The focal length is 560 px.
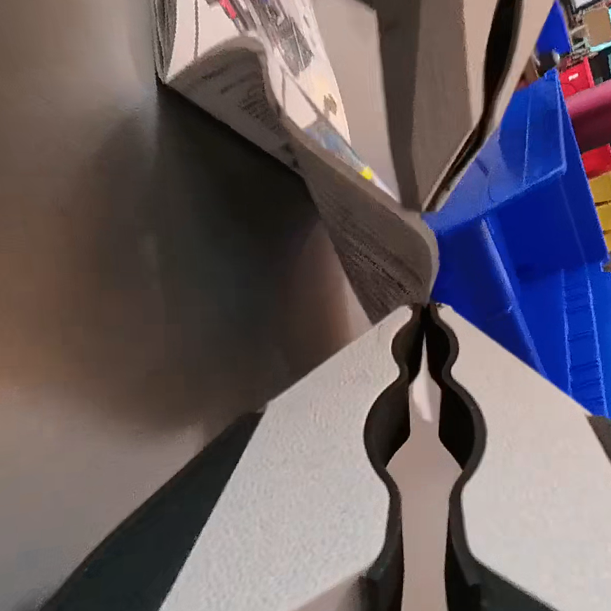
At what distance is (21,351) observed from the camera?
13.6cm

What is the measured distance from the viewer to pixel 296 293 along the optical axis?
0.757 ft

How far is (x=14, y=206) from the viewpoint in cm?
14.7

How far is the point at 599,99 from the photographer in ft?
1.814

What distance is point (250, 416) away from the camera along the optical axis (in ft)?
0.319

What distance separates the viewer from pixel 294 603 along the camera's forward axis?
6.4 centimetres

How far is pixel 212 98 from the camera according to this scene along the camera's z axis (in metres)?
0.205

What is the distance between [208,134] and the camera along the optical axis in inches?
8.46

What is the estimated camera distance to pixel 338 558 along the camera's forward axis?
0.225ft
